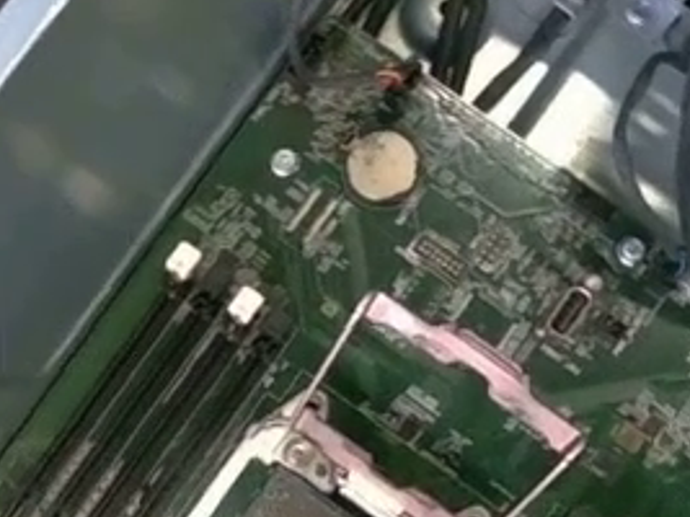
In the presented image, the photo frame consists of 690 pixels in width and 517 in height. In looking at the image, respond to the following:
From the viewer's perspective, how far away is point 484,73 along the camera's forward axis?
0.315 metres

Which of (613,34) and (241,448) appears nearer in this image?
(241,448)

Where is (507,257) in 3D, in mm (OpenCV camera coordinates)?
(46, 0, 291)

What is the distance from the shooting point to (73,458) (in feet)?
0.927

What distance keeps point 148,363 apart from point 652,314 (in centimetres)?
14.2

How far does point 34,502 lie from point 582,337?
0.160m

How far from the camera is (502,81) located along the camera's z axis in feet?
1.027

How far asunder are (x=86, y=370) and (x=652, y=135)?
0.180 metres

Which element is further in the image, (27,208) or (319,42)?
(319,42)

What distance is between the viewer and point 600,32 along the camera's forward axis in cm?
31.5

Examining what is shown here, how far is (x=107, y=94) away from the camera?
200 mm

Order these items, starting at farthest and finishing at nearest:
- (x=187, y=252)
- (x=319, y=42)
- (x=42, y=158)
(x=319, y=42) → (x=187, y=252) → (x=42, y=158)

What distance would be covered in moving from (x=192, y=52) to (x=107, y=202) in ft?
0.139

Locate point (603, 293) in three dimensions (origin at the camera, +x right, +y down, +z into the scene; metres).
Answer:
(0.073, 0.010, 0.290)

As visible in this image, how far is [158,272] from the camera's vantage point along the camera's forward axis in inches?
11.43

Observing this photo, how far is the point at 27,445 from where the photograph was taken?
28.4 cm

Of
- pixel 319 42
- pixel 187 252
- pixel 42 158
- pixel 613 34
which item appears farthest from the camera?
pixel 613 34

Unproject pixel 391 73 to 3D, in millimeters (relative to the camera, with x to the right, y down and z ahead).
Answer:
(12, -49, 281)

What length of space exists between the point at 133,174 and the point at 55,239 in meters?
0.029

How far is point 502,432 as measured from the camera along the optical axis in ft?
0.930

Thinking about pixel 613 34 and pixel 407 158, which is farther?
pixel 613 34

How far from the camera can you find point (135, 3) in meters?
0.178

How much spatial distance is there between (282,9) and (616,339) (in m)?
0.128
